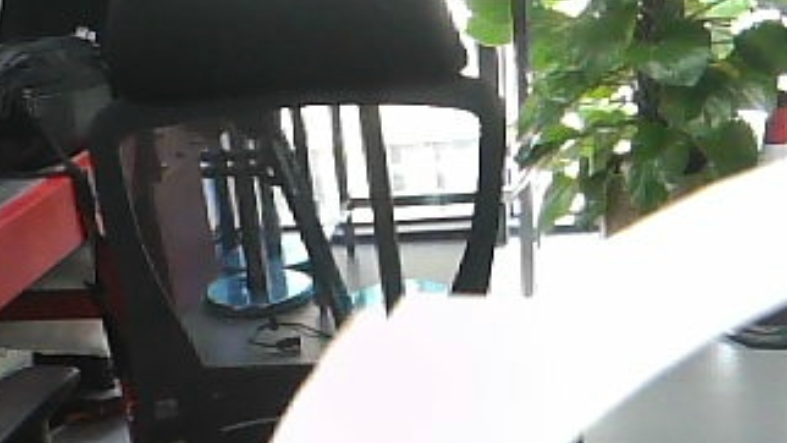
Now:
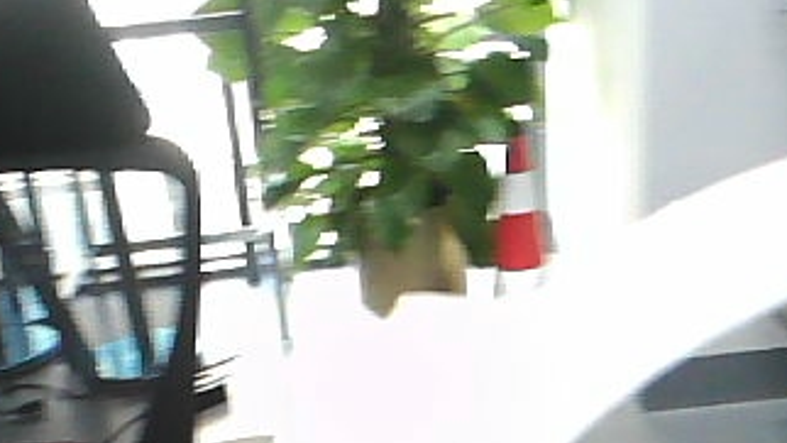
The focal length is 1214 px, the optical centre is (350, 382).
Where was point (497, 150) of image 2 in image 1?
[759, 119]
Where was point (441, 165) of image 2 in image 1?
[703, 131]
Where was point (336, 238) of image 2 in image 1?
[584, 202]
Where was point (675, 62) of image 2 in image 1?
out of view
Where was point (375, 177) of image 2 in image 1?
[627, 143]
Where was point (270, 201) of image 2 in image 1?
[524, 162]
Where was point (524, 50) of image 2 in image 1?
out of view
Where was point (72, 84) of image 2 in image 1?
[393, 26]
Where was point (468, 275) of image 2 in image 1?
hidden
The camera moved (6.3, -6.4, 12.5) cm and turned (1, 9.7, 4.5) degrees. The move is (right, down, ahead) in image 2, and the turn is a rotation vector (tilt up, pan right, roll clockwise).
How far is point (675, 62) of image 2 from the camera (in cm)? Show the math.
Same point in image 1: out of view, so can't triangulate
Depth by eye ≈ 210.2 cm
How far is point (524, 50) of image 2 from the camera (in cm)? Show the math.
Same point in image 1: out of view, so can't triangulate
Depth by eye ≈ 247.8 cm
